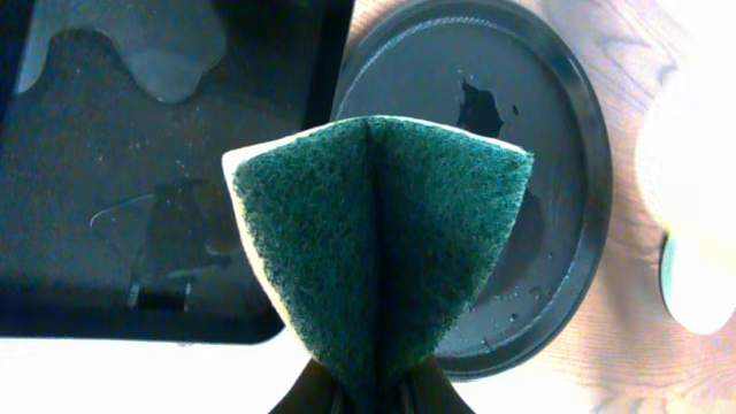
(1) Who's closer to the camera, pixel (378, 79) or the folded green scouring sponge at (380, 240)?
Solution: the folded green scouring sponge at (380, 240)
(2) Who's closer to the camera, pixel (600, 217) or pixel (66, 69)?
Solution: pixel (66, 69)
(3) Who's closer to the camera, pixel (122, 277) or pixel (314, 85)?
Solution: pixel (122, 277)
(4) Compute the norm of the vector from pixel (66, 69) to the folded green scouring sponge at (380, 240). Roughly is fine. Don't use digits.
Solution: twenty-five centimetres
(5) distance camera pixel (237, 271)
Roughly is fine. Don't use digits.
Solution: twenty-seven centimetres
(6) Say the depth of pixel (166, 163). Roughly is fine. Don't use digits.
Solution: twenty-five centimetres
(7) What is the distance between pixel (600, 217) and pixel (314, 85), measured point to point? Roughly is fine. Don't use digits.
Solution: thirty-seven centimetres
